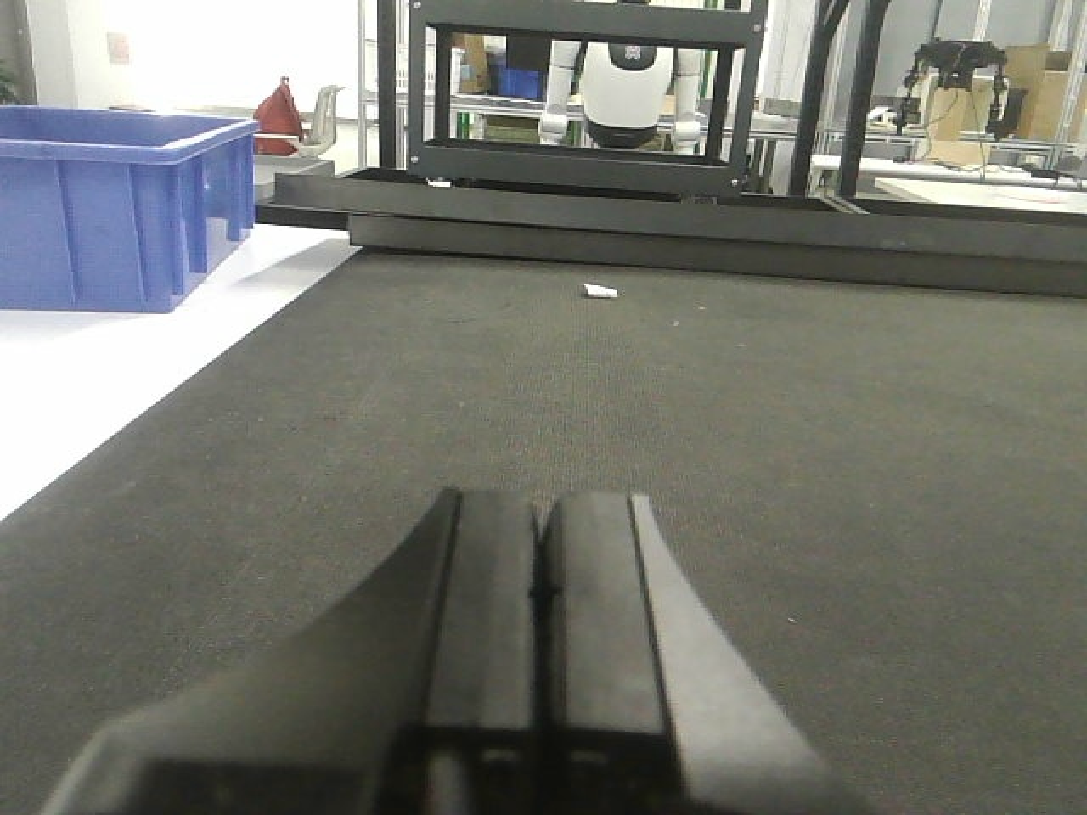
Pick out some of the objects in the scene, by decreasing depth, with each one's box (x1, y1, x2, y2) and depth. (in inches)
- black metal frame: [258, 0, 1087, 297], 38.2 in
- blue plastic bin: [0, 105, 258, 312], 31.0 in

